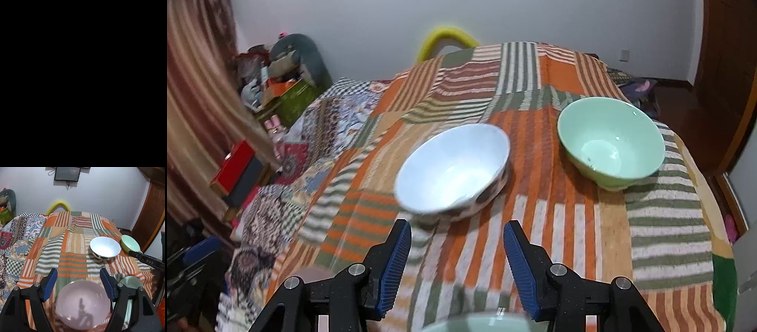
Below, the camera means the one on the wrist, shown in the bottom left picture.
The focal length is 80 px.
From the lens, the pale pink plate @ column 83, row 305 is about 205 mm away.
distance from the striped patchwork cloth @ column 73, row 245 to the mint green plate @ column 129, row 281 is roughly 307 mm
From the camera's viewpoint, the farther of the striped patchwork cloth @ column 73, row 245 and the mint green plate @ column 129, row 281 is the striped patchwork cloth.
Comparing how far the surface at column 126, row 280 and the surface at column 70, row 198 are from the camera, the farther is the surface at column 70, row 198.
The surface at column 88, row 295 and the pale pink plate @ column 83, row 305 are 41 mm apart.
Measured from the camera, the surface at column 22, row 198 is 863 mm away.
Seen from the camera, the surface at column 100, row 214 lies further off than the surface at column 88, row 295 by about 1366 mm.
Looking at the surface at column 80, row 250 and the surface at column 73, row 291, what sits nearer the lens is the surface at column 73, row 291.
